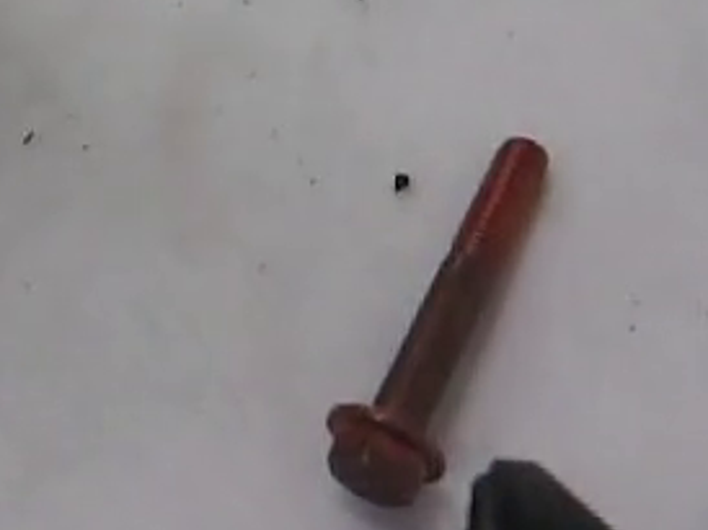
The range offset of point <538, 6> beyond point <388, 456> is 60 mm.
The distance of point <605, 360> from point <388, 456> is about 47 mm.
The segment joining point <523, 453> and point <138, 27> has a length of 120 mm.
